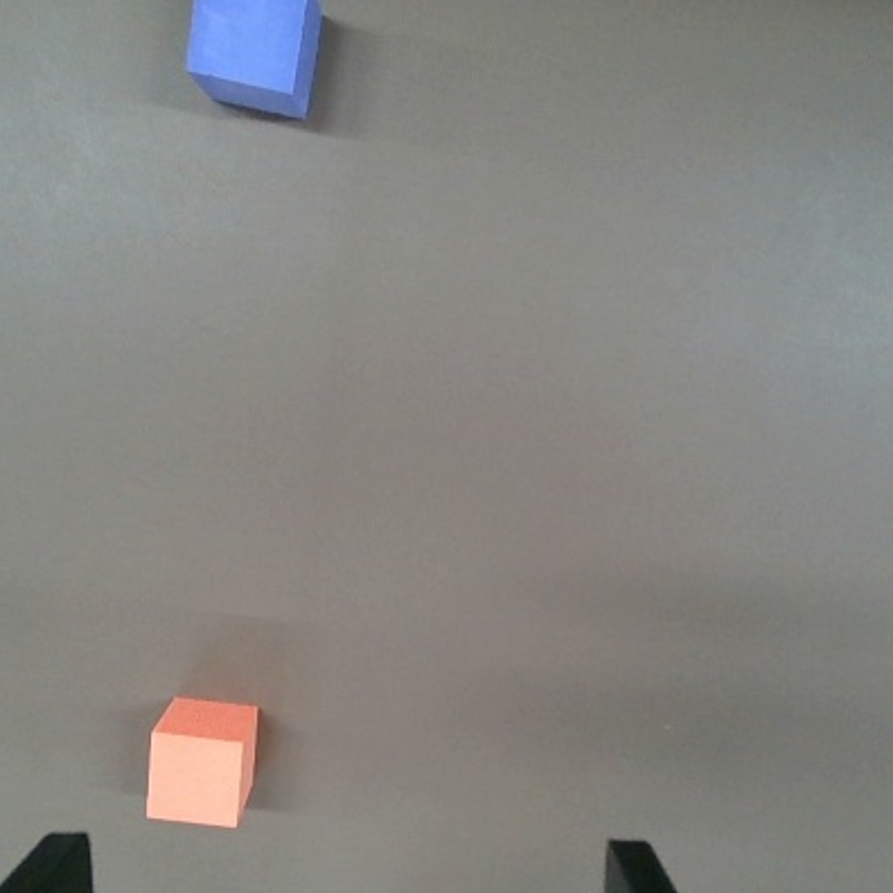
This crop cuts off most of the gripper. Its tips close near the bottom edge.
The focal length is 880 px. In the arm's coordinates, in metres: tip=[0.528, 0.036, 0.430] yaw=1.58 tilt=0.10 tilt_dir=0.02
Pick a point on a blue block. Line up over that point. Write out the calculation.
Blue block: at (251, 39)
Spot straight below the gripper: (390, 491)
Error right in the image ≈ -0.069 m
Error up in the image ≈ 0.257 m
Image right, in the arm's axes = (cos(yaw), sin(yaw)) = (cos(1.58), sin(1.58)) = (-0.009, 1.000)
Image up, in the arm's axes = (-sin(yaw), cos(yaw)) = (-1.000, -0.009)
Move = error right × image right + error up × image up = -0.069 × (-0.009, 1.000) + 0.257 × (-1.000, -0.009) = (-0.256, -0.071) m
Target = tip + move = (0.528, 0.036) + (-0.256, -0.071) = (0.272, -0.035) m
Distance to move = √((-0.256)² + (-0.071)²) = 0.266 m
Lined up already (within 0.02 m)? 0.266 ≥ 0.02, so no
